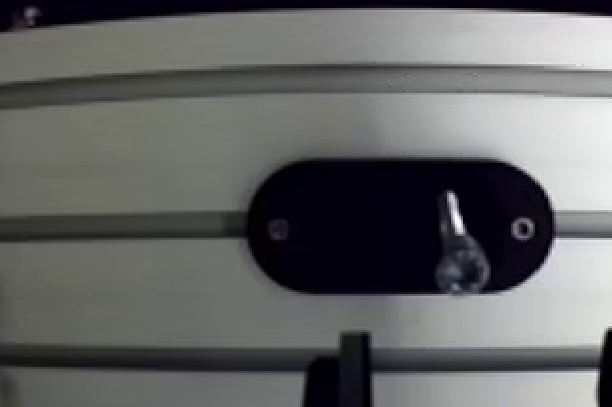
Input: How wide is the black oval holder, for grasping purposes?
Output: 1.8 inches
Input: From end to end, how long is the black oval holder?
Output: 4.1 inches
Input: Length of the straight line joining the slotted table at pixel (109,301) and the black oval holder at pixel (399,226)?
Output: 4.3 inches
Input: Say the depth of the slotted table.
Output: 10.9 inches
